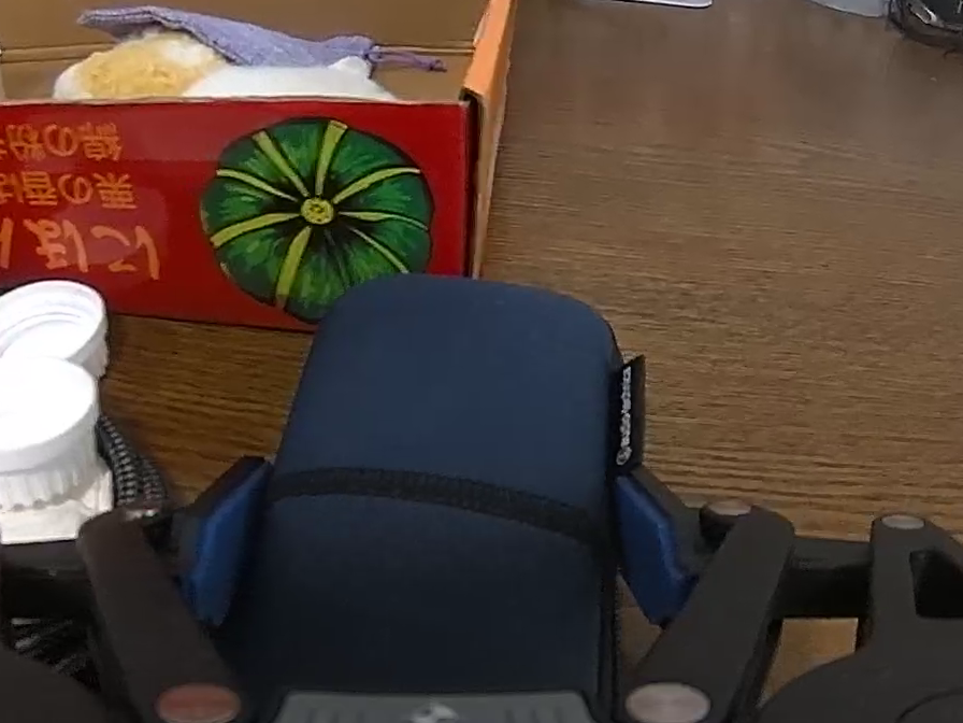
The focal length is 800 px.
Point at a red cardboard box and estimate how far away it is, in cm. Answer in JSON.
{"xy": [241, 211], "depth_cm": 19.6}
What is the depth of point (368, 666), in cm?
10.3
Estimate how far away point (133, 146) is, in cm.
18.8
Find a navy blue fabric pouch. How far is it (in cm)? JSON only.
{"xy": [432, 541], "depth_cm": 11.3}
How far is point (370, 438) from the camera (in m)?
0.13
